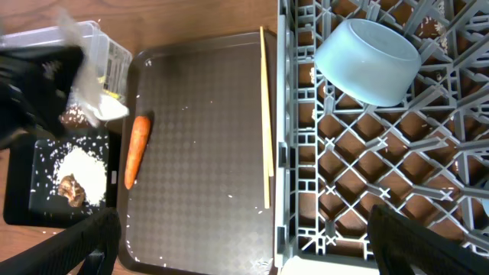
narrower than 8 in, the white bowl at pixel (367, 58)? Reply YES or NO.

YES

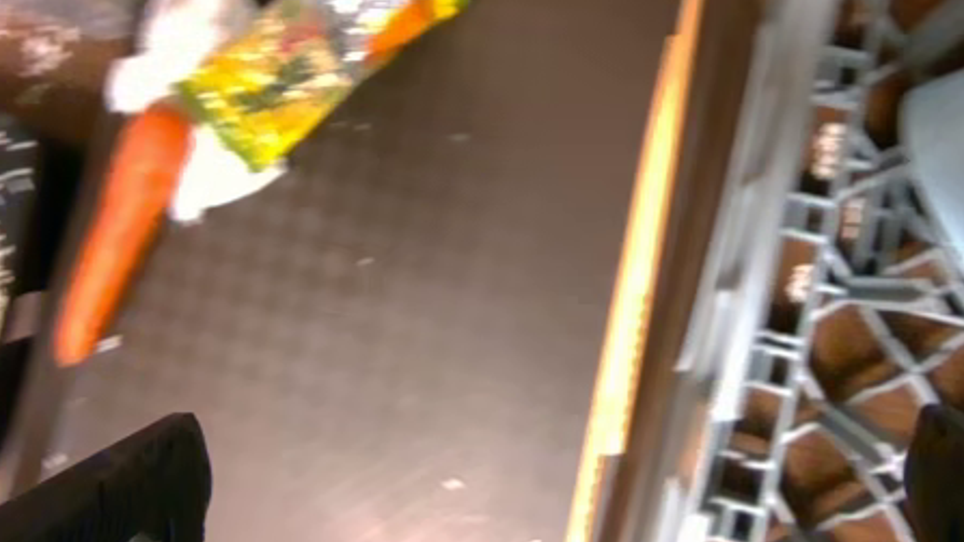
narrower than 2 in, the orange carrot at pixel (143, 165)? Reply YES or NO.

YES

